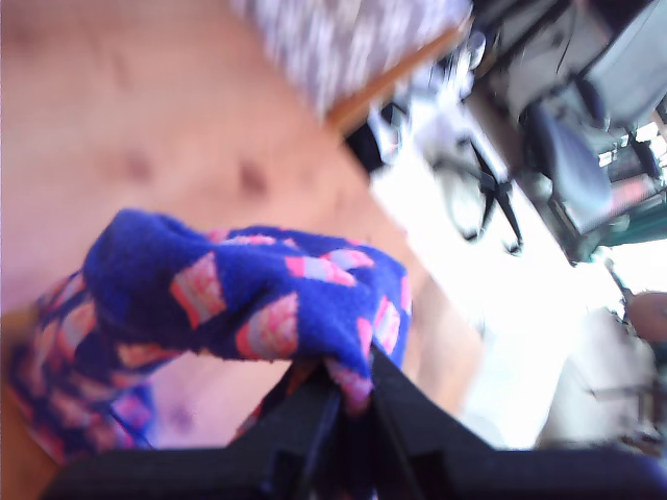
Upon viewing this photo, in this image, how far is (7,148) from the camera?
280mm

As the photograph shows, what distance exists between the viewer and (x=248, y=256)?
114 millimetres

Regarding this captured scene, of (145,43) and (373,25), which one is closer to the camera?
(145,43)

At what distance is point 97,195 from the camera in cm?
31.2

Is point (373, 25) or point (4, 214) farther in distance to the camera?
point (373, 25)

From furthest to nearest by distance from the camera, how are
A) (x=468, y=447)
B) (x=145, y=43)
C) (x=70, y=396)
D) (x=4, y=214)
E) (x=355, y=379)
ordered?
(x=145, y=43)
(x=4, y=214)
(x=70, y=396)
(x=355, y=379)
(x=468, y=447)

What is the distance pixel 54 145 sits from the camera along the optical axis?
300 millimetres

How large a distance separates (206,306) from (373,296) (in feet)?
0.141

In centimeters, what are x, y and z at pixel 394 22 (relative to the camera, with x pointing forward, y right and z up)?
(53.9, 6.1, 26.6)

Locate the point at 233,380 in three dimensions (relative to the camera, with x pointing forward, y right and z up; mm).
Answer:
(352, -80, -93)

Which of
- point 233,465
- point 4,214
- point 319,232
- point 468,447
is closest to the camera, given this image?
point 233,465

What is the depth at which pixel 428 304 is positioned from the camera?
57.0 cm

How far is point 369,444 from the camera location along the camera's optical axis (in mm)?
110

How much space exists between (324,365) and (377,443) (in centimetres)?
2.2

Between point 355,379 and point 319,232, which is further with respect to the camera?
point 319,232

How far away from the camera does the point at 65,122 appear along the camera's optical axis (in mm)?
308

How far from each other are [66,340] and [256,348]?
0.122 m

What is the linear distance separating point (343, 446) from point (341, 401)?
12mm

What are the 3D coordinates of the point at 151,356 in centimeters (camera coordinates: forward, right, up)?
(14.9, -5.9, -3.2)

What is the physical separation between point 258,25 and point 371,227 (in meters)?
0.234

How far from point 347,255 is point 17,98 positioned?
267 millimetres

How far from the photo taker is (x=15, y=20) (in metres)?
0.301

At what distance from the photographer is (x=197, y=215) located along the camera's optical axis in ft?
1.191
